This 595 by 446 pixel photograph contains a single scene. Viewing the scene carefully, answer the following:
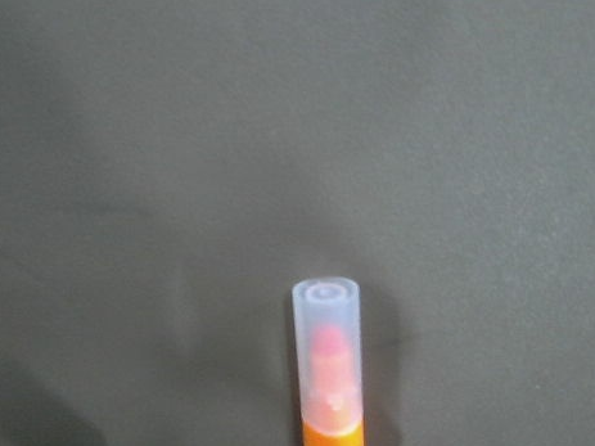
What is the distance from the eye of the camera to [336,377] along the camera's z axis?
0.145 m

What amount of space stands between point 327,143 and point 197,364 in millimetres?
66

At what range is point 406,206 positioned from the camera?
14.5 centimetres

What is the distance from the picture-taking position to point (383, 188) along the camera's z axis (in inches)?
5.65

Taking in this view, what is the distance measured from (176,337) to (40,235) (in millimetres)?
42

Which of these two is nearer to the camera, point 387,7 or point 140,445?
point 387,7

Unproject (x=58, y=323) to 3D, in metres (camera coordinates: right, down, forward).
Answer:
(-0.061, 0.025, 0.148)

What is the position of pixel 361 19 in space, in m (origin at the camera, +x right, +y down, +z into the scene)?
(0.014, -0.044, 0.131)

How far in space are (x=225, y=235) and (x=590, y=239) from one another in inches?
3.53

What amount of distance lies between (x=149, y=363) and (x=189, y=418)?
0.065ft

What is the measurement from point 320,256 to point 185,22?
63mm

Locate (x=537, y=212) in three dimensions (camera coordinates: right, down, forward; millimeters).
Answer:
(58, -2, 148)

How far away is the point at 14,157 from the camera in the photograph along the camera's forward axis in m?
0.134

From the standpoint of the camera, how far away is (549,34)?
13.5cm

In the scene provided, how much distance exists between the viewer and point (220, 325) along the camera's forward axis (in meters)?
0.151

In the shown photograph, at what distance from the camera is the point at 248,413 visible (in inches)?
6.30

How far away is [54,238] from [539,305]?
0.400ft

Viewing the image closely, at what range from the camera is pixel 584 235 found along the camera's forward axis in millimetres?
151

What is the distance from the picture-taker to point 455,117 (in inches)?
5.49

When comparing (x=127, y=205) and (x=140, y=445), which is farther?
(x=140, y=445)

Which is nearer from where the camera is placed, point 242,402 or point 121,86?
point 121,86
